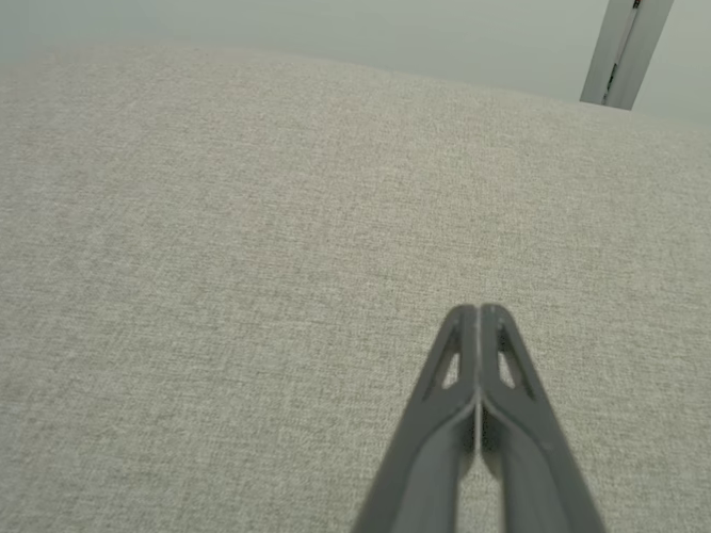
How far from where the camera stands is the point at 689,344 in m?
0.190

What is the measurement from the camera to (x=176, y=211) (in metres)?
0.252

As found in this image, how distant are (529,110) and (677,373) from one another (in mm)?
238

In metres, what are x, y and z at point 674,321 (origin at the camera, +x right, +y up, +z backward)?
(0.136, -0.023, -0.200)

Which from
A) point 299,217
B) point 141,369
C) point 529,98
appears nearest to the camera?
point 141,369

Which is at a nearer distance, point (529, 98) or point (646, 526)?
point (646, 526)

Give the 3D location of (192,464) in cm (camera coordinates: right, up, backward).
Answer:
(-4.8, -5.9, -16.4)

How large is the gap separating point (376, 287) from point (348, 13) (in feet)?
1.797

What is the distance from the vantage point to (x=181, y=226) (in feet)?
0.799

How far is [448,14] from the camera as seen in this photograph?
63.6 centimetres

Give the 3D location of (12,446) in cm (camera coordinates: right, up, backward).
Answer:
(-10.0, -5.3, -16.9)

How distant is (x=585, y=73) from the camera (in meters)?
0.642

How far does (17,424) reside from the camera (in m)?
0.175

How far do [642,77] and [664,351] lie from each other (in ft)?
1.912

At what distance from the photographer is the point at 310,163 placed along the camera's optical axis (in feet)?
0.936

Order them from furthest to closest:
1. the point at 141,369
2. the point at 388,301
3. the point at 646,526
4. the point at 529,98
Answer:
the point at 529,98, the point at 388,301, the point at 141,369, the point at 646,526

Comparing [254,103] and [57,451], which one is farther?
[254,103]

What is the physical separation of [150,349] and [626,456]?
16.8 centimetres

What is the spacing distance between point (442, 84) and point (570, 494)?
0.376 m

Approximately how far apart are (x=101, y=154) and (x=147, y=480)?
7.34 inches

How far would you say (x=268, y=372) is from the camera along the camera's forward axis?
18.6cm

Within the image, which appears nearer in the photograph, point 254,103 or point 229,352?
point 229,352

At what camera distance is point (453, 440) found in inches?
2.84
